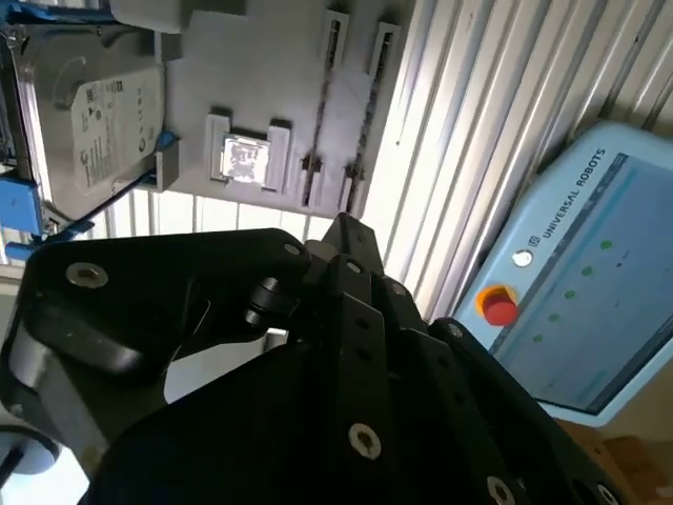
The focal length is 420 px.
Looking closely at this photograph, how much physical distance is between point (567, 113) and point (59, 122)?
349 millimetres

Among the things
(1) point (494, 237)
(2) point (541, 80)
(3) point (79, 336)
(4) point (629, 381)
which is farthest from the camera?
(4) point (629, 381)

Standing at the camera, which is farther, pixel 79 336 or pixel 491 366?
pixel 491 366

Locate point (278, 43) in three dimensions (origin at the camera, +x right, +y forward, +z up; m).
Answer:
(-0.042, 0.299, 0.151)

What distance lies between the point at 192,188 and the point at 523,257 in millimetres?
290

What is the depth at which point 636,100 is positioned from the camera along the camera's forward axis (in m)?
0.327

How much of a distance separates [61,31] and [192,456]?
0.708 feet

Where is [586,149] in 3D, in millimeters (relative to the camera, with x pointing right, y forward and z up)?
(190, 313, 77)

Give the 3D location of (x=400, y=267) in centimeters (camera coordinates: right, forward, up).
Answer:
(6.2, 40.3, -1.5)

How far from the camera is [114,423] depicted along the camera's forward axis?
6.2 centimetres

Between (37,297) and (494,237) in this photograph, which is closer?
(37,297)

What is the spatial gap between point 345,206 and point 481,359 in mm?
243

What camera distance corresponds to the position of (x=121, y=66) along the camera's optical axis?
246mm

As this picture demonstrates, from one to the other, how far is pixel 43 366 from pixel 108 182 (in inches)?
8.69

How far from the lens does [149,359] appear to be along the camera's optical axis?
0.221ft

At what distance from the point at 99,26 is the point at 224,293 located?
0.205m

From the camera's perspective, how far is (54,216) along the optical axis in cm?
21.5

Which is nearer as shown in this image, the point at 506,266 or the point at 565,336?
the point at 506,266

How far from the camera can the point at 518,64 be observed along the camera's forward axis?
31.3 centimetres

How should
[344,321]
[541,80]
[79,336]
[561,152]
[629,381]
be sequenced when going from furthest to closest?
1. [629,381]
2. [561,152]
3. [541,80]
4. [344,321]
5. [79,336]

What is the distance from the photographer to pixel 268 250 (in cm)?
10.4

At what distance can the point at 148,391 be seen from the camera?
0.230ft

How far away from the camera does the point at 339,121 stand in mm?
326
